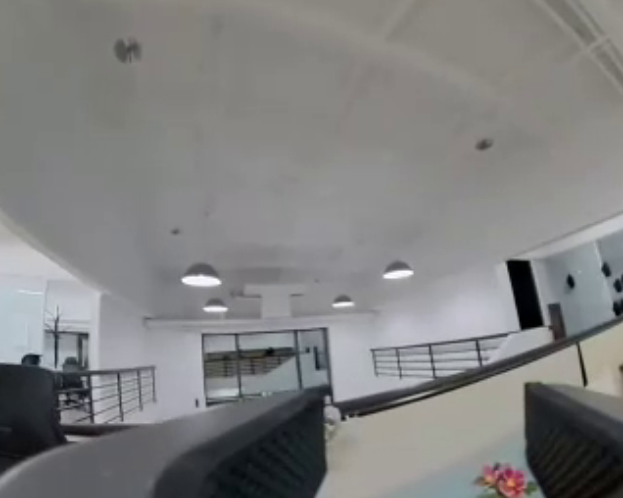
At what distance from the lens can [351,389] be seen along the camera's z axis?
264.72 inches

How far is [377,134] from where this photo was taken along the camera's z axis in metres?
3.31

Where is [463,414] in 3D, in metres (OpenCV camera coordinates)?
(0.455, 0.549, 0.789)

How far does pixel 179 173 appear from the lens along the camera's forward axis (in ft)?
12.54

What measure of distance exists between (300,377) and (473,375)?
6.77 metres

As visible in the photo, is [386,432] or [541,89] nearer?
[386,432]

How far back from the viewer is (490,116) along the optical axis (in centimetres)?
287.8

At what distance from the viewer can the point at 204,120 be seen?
10.220ft

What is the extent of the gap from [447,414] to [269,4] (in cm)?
284.0

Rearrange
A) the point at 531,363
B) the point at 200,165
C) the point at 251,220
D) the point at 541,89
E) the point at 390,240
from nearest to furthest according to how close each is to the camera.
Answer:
the point at 531,363
the point at 541,89
the point at 200,165
the point at 251,220
the point at 390,240

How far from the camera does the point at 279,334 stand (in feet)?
24.63

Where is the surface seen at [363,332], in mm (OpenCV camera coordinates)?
(1271, 2179, 7493)

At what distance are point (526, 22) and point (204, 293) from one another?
720.9 cm

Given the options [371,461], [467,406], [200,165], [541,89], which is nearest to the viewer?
[371,461]

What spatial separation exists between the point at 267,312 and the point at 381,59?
215.16 inches

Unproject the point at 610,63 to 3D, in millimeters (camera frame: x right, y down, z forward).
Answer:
(2768, -1945, 1628)

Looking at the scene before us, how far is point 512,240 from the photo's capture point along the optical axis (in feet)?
12.08

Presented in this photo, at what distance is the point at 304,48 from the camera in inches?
93.38

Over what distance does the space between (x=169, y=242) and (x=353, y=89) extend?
4.05m

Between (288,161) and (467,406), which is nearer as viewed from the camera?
(467,406)

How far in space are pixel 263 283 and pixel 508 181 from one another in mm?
5540

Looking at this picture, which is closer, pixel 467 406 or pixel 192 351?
pixel 467 406

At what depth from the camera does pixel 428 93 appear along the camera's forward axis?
106.73 inches
